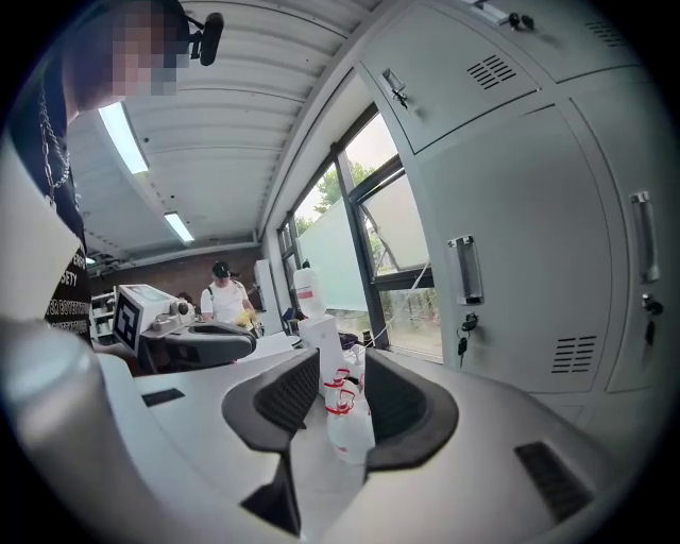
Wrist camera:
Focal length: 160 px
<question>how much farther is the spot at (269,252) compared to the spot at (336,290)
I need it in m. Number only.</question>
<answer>1.44</answer>
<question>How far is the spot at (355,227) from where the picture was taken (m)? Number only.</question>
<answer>1.43</answer>
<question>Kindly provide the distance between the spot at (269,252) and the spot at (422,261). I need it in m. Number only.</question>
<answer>3.33</answer>
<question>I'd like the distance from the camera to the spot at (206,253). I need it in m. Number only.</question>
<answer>3.61</answer>
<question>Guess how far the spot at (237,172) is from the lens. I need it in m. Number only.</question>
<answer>1.83</answer>
